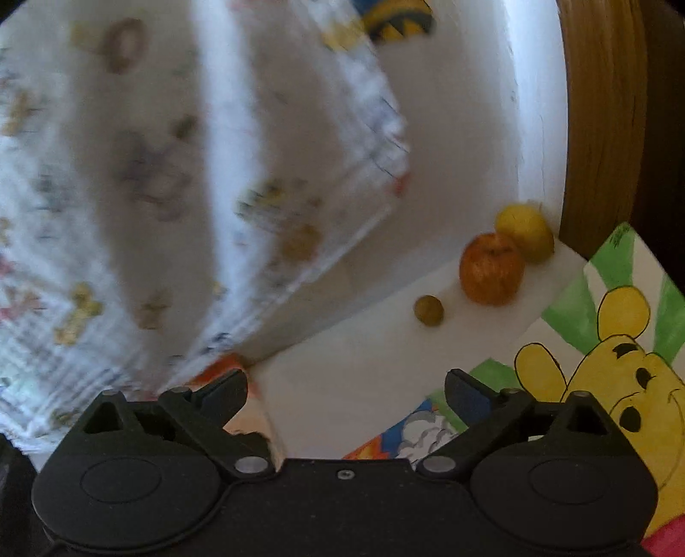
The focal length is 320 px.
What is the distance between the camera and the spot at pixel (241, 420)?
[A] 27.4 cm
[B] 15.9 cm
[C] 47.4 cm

[A]

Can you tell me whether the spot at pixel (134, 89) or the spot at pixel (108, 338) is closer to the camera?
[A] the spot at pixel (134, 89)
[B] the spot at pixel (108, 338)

[A]

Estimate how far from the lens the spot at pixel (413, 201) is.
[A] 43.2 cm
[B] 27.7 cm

[B]

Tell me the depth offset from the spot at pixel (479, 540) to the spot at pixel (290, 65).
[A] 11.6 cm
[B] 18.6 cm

[A]

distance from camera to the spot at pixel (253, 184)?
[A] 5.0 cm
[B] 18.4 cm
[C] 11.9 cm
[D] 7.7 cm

[B]

